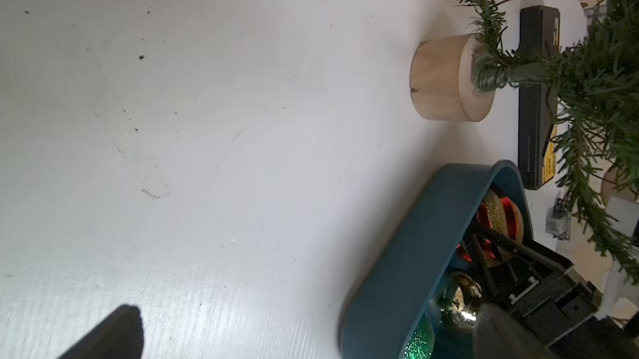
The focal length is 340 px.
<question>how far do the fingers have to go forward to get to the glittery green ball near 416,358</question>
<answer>4.0 in</answer>
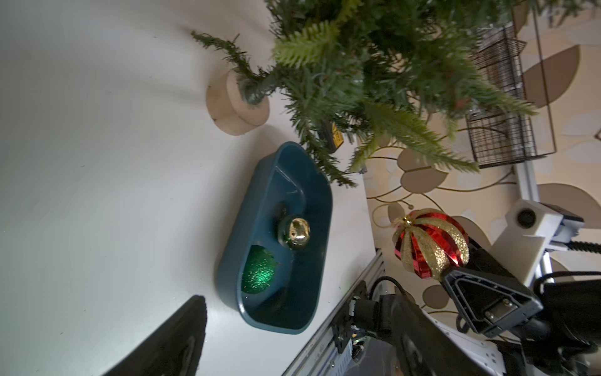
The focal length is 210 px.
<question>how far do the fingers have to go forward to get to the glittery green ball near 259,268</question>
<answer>5.1 in</answer>
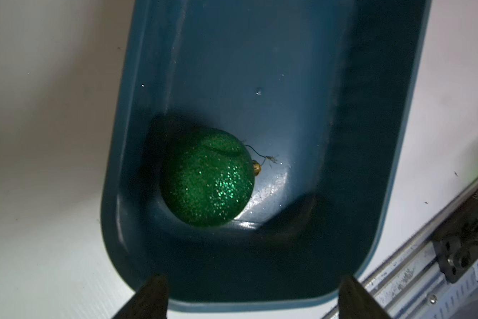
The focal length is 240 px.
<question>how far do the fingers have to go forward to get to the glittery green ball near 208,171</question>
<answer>2.0 in</answer>
